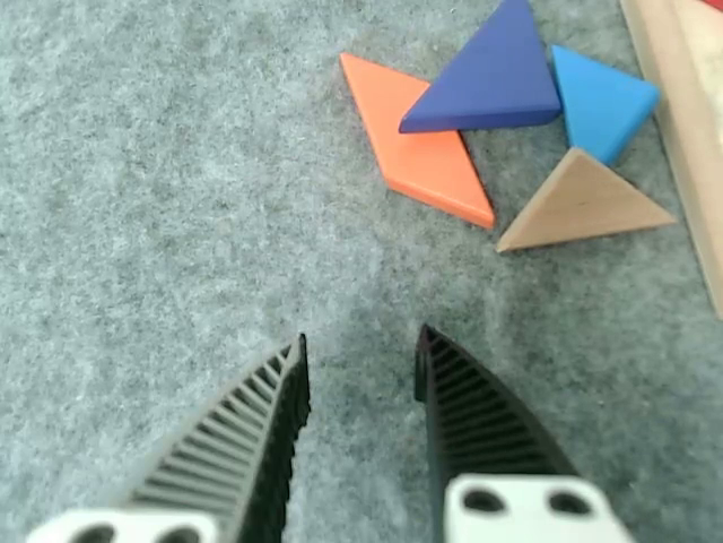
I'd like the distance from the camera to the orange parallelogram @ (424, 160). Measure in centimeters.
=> 14.4
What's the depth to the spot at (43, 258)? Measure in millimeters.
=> 154
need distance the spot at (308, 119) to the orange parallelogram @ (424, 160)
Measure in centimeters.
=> 3.7
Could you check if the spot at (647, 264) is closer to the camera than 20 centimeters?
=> Yes
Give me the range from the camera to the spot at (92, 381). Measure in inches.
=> 5.8
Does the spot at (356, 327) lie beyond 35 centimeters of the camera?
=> No
